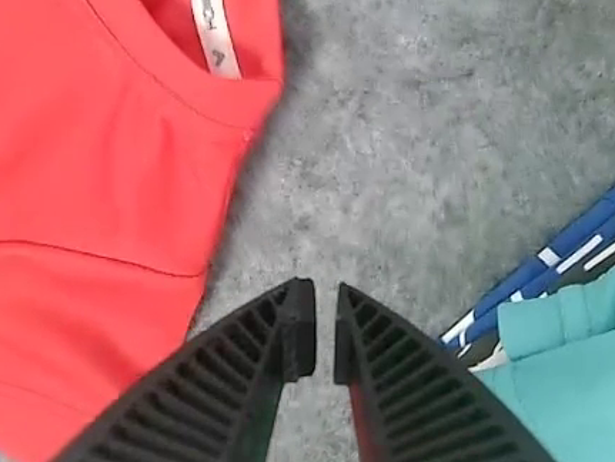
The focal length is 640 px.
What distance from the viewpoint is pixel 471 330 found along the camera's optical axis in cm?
23.6

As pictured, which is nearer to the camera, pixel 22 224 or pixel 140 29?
pixel 140 29

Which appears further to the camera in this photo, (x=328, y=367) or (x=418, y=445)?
(x=328, y=367)

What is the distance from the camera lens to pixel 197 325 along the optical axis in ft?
0.829

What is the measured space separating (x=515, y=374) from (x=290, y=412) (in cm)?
10.3

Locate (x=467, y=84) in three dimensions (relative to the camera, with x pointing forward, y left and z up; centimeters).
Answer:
(21.8, -5.5, 5.1)

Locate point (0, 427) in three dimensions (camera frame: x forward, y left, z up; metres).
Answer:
(0.268, 0.119, -0.076)

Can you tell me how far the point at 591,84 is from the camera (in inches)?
8.53

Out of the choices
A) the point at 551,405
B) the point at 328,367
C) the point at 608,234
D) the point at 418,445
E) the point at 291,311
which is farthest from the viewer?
the point at 328,367

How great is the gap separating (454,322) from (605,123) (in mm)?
93

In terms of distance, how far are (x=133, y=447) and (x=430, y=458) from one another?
39mm

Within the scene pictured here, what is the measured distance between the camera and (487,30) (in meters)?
0.212

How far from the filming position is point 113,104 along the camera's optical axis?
0.214 meters

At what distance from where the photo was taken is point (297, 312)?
12.4cm

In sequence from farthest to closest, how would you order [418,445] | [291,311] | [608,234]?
[608,234]
[291,311]
[418,445]

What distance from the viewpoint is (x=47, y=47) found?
0.209m

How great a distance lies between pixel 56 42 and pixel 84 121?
26 mm

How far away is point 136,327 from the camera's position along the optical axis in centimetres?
24.8

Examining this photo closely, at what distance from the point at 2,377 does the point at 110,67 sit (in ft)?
0.422

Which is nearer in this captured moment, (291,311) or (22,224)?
(291,311)

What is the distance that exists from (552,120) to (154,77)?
0.136 meters

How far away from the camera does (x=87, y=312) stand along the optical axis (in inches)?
9.61

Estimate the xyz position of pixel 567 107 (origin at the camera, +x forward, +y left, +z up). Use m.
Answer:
(0.219, -0.092, 0.043)
